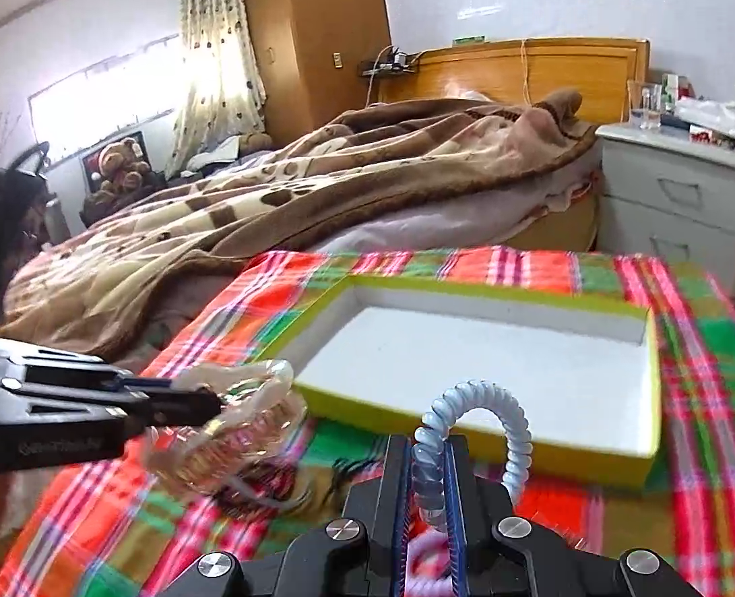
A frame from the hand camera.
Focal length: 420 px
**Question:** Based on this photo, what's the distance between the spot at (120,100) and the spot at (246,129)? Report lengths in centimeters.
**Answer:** around 91.4 cm

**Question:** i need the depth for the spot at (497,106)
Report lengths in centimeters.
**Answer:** around 116.5 cm

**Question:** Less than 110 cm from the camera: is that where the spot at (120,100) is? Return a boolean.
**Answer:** false

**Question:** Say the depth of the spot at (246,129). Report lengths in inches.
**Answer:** around 98.2 in

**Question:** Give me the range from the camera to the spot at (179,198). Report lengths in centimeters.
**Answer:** around 140.2 cm

